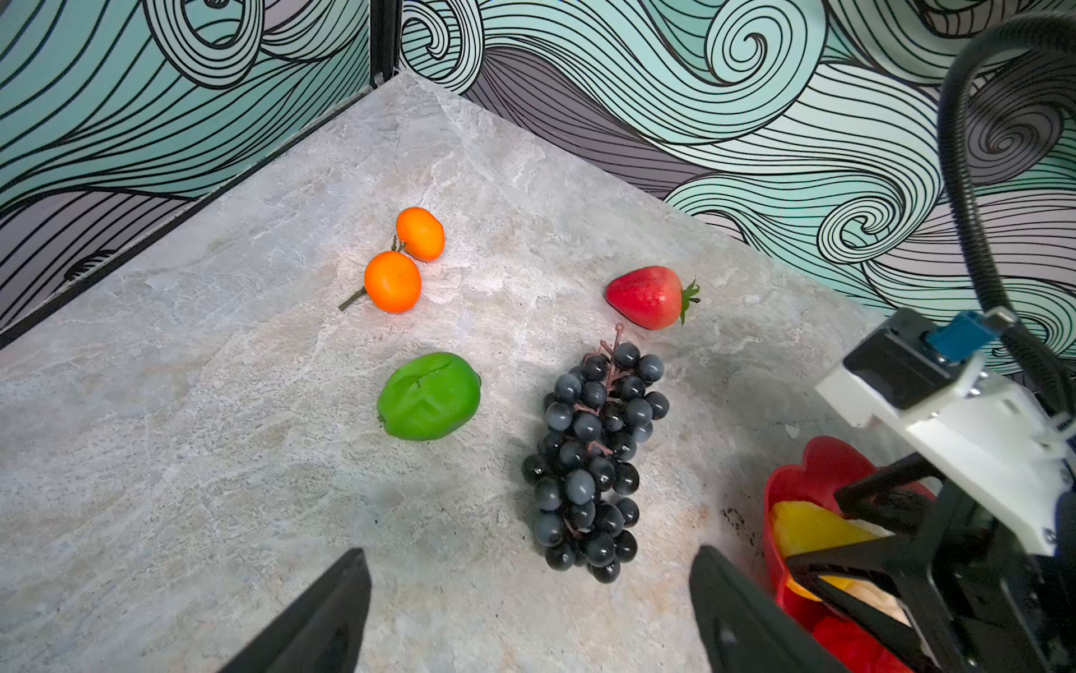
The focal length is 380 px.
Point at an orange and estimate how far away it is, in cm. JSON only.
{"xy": [420, 230], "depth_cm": 31.3}
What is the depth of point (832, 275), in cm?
60.2
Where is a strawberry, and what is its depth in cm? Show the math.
Location: (648, 295)
Opposite edges: (616, 278), (685, 312)
Apparent size = √((685 − 616)² + (312 − 278)²) = 77 px
Real size ≈ 7.3 cm
Depth = focal length × real size / apparent size = 380 × 7.3 / 77 = 36.0 cm
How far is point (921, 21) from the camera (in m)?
0.397
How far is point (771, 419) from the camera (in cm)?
37.1
